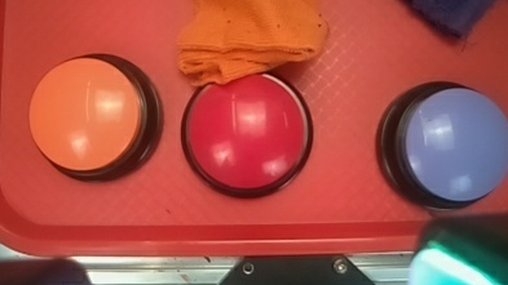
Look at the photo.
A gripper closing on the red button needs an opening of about 8.0 cm.
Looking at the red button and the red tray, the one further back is the red tray.
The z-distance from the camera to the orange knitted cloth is 26.0 cm.
